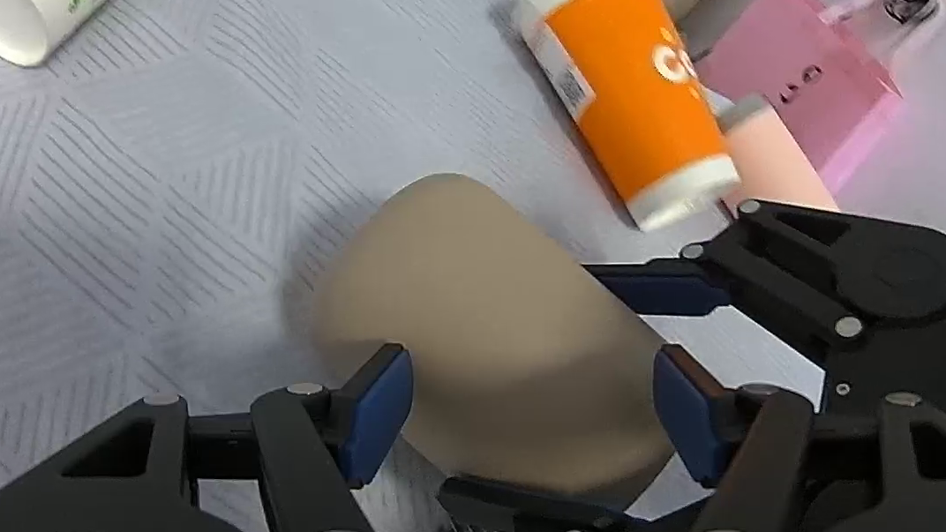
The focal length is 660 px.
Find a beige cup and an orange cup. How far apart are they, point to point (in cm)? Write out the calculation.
Beige cup: pixel (484, 330), depth ≈ 15.9 cm
Orange cup: pixel (631, 82), depth ≈ 32.4 cm
Difference in the image plane ≈ 11.1 cm
Depth difference = 32.4 − 15.9 = 16.5 cm
Total distance = √(difference in the image plane² + depth difference²) = √(11.1² + 16.5²) = 19.9 cm
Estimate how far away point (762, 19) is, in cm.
97.9
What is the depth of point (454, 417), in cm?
15.8
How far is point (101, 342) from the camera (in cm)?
16.5
